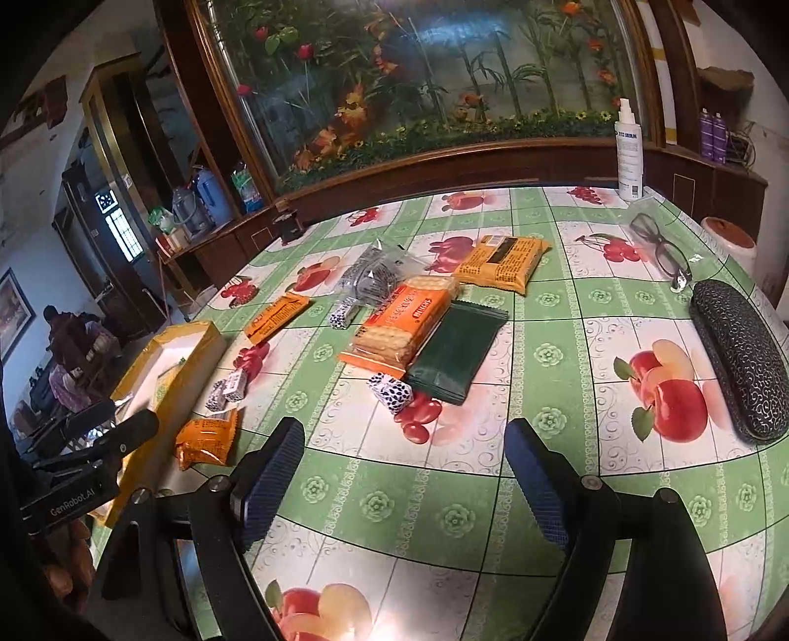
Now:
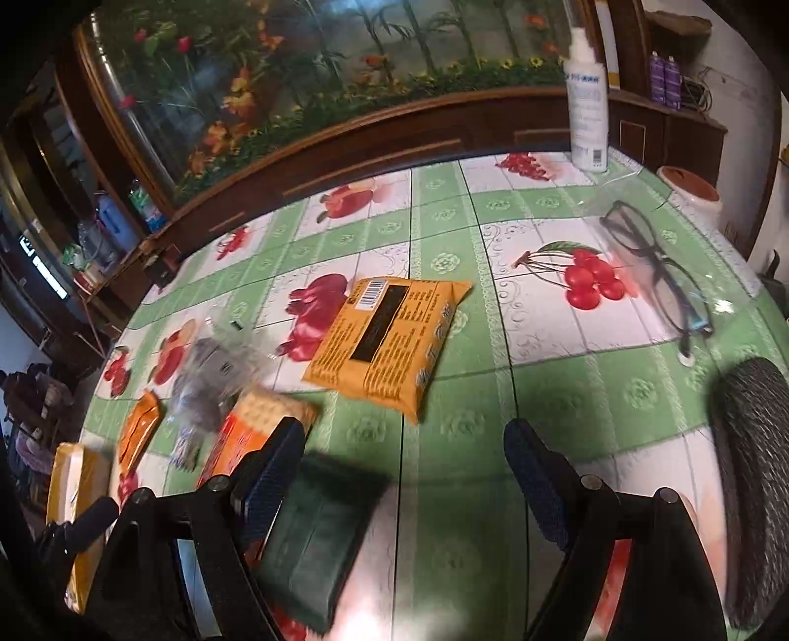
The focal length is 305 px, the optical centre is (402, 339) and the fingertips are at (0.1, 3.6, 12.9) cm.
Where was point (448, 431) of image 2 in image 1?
[540, 301]
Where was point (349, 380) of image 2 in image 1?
[486, 271]
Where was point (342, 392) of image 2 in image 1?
[478, 281]
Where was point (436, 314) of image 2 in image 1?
[533, 250]
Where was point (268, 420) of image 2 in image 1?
[435, 285]
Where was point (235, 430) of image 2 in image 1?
[405, 292]
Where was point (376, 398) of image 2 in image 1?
[500, 281]
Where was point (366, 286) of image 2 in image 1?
[490, 237]
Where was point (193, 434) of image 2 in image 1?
[356, 303]
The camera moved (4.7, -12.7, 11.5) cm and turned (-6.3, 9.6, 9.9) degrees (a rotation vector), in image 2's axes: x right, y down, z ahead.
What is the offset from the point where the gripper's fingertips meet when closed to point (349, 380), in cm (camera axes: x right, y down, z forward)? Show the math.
Match in image 1: (486, 271)
Lens distortion: small
Without the rotation = (486, 271) rotated by (6.3, -9.6, -9.9) degrees = (419, 228)
Disparity in y = 228 − 380 = -152 px
Pixels from centre = 228 − 339 = -111 px
Depth = (focal length × move down − pixels from centre × move ahead) / disparity = (305 × (-12.7) − (-111) × 11.5) / (-152) = (-3873.5 − (-1276.5)) / (-152) = -2597 / (-152) = 17.1 cm
Right of the camera = (x − centre x) × depth / focal length = (349 − 402) × 17.1 / 305 = -3.0 cm
Down from the camera = (y − centre y) × depth / focal length = (380 − 339) × 17.1 / 305 = 2.3 cm
Offset = (right, down, depth) − fingertips = (-3.0, 2.3, 17.1) − (0.1, 3.6, 12.9) = (-3.1, -1.3, 4.2) cm
Between the fingers? no
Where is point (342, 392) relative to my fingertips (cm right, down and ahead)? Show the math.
Match in image 1: (478, 281)
Lens distortion: small
Without the rotation = (478, 281) rotated by (6.3, -9.6, -9.9) degrees = (413, 239)
Disparity in y = 239 − 392 = -153 px
Pixels from centre = 239 − 339 = -100 px
Depth = (focal length × move down − pixels from centre × move ahead) / disparity = (305 × (-12.7) − (-100) × 11.5) / (-153) = (-3873.5 − (-1150)) / (-153) = -2723.5 / (-153) = 17.8 cm
Right of the camera = (x − centre x) × depth / focal length = (342 − 402) × 17.8 / 305 = -3.5 cm
Down from the camera = (y − centre y) × depth / focal length = (392 − 339) × 17.8 / 305 = 3.1 cm
Offset = (right, down, depth) − fingertips = (-3.5, 3.1, 17.8) − (0.1, 3.6, 12.9) = (-3.6, -0.5, 4.9) cm
Between the fingers? no
